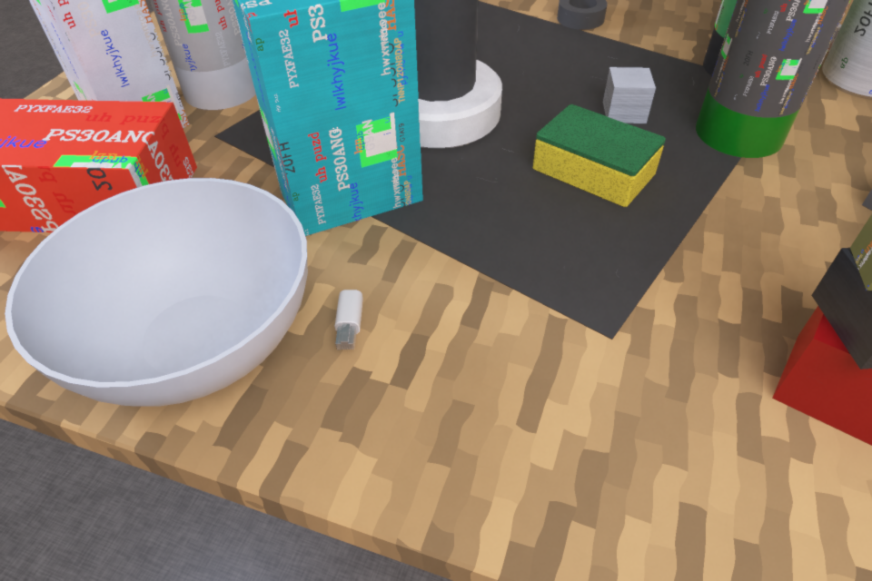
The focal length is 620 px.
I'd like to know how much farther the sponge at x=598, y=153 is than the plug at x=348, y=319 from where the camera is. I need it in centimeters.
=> 7.8
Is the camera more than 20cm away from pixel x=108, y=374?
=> yes
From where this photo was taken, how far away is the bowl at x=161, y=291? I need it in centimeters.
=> 43.8
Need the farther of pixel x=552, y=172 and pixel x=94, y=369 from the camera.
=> pixel x=552, y=172
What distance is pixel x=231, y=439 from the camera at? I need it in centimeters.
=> 36.7
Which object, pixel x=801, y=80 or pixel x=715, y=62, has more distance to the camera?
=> pixel x=715, y=62
